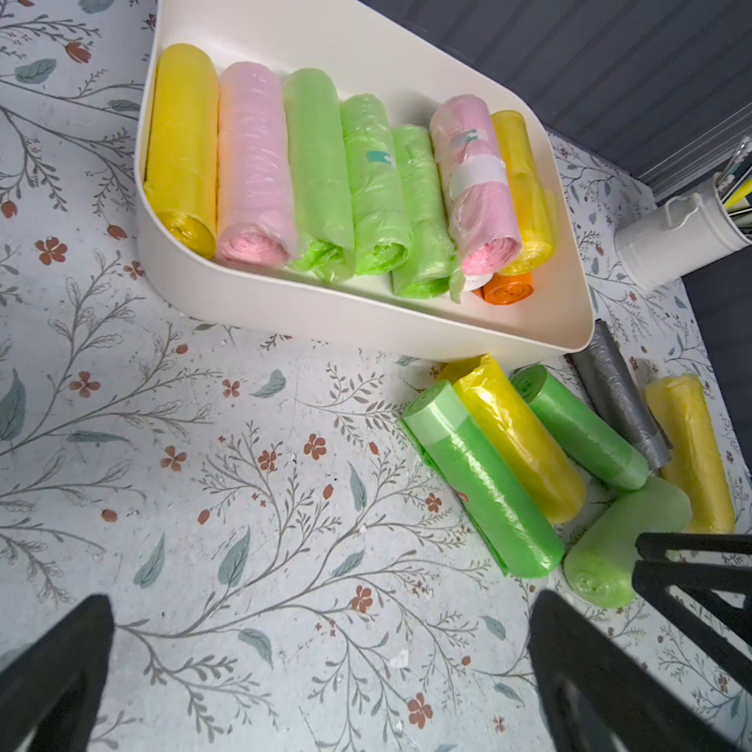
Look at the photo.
Relative to where the jaws point in the wrist view, the shallow cream-white plastic storage box at (333, 35) is 166 mm up.
Compared with the fingertips, the pink roll at (257, 233) sits off to the side by 37 mm left.
The shallow cream-white plastic storage box at (333, 35) lies to the gripper's right.
In the gripper's forward direction, the gap from the tips to the pink roll at (257, 233) measures 210 mm.
